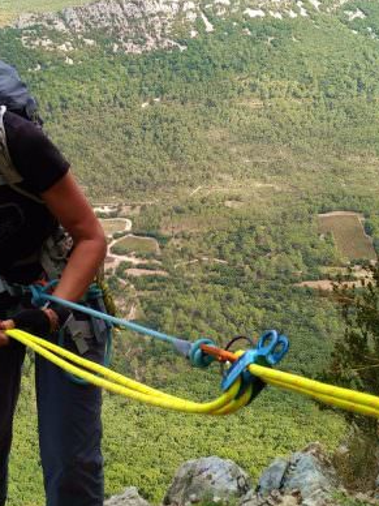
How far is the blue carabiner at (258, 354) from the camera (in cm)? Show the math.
Endpoints: (222, 390), (285, 335)
Real size ≈ 23.0 cm
Size in the image = sqrt((285 - 222)^2 + (390 - 335)^2) = 84 px
Focal length ≈ 750 px
Distance = focal length * real size / size in the image = 750 * 23.0 / 84 = 205.4 cm
